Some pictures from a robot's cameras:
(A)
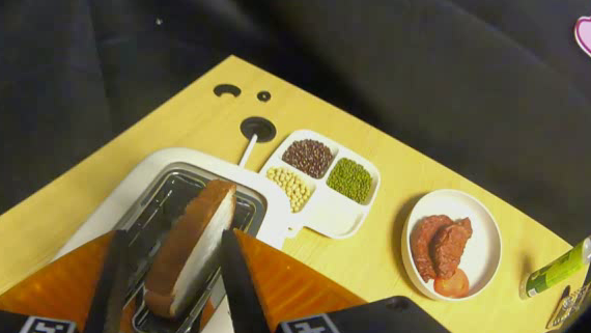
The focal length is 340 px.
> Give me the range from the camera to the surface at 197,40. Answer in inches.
Close to 27.4 inches.
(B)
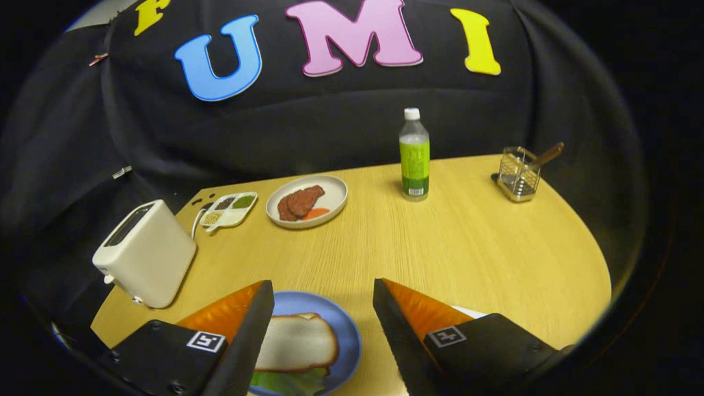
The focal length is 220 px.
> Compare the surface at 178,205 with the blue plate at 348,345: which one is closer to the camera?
Pretty sure it's the blue plate at 348,345.
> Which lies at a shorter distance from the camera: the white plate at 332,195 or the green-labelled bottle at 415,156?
Closer: the green-labelled bottle
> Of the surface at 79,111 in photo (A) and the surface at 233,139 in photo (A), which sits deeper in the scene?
The surface at 79,111 in photo (A) is deeper.
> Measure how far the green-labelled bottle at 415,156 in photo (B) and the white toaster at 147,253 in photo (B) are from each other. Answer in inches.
The distance is about 21.9 inches.
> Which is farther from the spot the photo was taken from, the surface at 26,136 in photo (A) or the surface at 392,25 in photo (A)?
It's the surface at 26,136 in photo (A).
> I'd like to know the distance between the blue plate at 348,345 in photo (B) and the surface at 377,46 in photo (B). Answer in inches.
It's about 29.7 inches.
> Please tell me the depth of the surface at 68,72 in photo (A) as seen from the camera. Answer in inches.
Its depth is about 25.0 inches.
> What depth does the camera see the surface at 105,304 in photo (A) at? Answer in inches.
It's 3.4 inches away.
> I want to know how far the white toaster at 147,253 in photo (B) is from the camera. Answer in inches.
The camera is 10.1 inches from the white toaster at 147,253 in photo (B).
